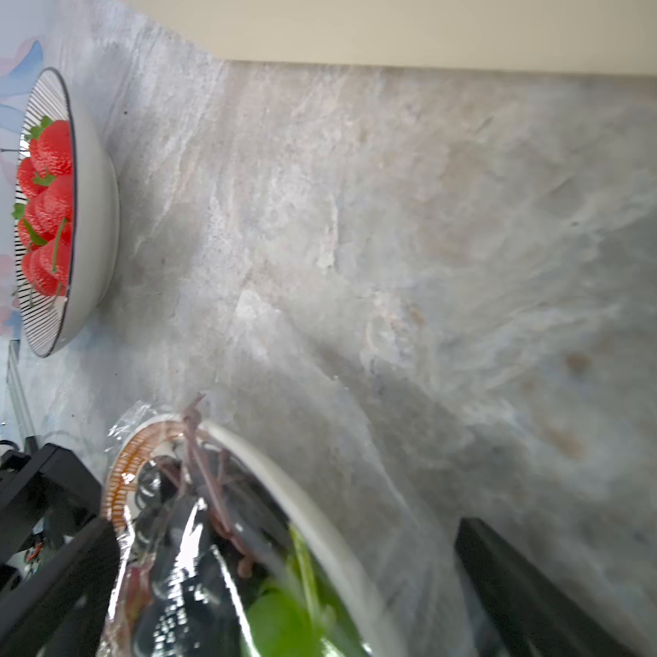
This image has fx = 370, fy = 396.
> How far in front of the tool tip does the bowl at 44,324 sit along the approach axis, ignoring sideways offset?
It's 21.8cm.
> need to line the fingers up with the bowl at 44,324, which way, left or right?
left
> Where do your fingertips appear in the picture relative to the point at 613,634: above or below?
The fingertips appear above the point at 613,634 in the picture.
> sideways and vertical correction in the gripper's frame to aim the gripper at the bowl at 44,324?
Move 21.5cm to the left and 5.0cm down.
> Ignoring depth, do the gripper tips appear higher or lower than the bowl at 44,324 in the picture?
The gripper tips are lower in the picture.
